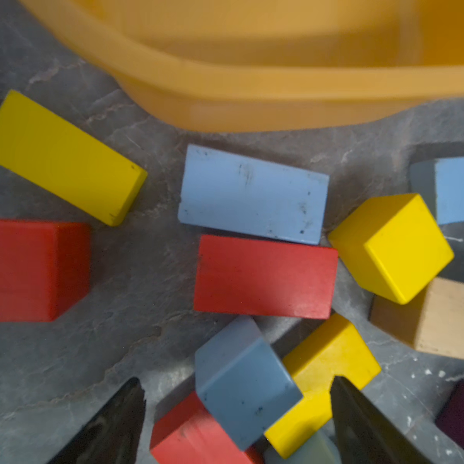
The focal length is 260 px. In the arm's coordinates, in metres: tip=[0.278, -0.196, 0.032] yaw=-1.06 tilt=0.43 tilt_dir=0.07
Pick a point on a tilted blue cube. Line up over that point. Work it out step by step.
Tilted blue cube: at (241, 381)
Spot straight below the gripper: (236, 380)
Offset right in the picture: about 0.001 m
Offset up in the picture: about 0.000 m
Picture right, in the arm's axes = (cos(yaw), sin(yaw)) = (cos(-1.06), sin(-1.06)) = (0.489, -0.872)
Picture up, in the arm's axes = (-sin(yaw), cos(yaw)) = (0.872, 0.489)
Move = offset right * picture right + offset up * picture up = 0.001 * (0.489, -0.872) + 0.000 * (0.872, 0.489) = (0.000, -0.001) m
Target = tip + move = (0.278, -0.196) + (0.000, -0.001) = (0.278, -0.197) m
Length of the move = sqrt(0.000^2 + (-0.001)^2) = 0.001 m
Already lined up (within 0.02 m)? 0.001 < 0.02, so yes
